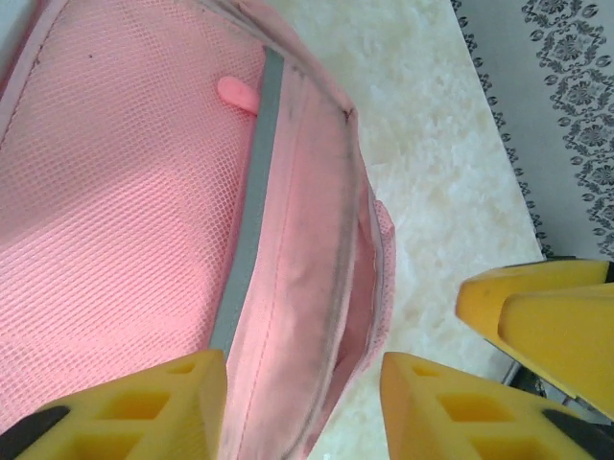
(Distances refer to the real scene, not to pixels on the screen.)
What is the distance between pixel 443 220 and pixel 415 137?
0.10 meters

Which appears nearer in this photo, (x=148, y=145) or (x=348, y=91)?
(x=148, y=145)

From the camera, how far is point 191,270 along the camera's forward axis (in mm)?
191

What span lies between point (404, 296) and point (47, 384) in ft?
0.99

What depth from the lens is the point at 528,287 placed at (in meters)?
0.15

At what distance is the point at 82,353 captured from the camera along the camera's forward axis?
0.16 metres

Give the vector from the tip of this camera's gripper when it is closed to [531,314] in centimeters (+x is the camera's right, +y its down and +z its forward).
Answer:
(6.8, -1.0, 1.7)

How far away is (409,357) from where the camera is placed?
3.43 inches

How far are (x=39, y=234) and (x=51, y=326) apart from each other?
0.126ft

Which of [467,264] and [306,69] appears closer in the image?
[306,69]

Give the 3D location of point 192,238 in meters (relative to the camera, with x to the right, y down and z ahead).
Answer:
(-0.055, 0.002, 0.191)

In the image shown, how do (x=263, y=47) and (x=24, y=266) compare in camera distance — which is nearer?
(x=24, y=266)

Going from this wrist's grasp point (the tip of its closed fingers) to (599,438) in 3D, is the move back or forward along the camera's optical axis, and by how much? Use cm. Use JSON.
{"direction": "back", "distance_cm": 3.6}

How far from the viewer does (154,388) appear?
72 millimetres

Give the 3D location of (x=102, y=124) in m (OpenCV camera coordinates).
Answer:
(-0.090, -0.049, 0.169)

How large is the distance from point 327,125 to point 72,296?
0.17m

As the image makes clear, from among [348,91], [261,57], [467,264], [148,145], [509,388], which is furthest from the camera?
[467,264]

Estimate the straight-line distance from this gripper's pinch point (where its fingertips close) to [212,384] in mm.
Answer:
23

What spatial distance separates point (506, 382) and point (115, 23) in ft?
1.74

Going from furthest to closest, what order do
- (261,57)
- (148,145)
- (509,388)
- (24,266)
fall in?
1. (261,57)
2. (148,145)
3. (24,266)
4. (509,388)

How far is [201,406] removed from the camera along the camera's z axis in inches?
2.91

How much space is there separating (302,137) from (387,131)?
0.549 ft

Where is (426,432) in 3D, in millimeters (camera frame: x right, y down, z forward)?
(21, 34, 63)

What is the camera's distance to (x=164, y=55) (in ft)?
0.63

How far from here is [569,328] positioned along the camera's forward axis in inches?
4.05

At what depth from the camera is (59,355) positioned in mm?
157

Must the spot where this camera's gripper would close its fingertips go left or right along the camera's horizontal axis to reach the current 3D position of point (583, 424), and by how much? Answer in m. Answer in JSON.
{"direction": "right", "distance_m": 0.045}
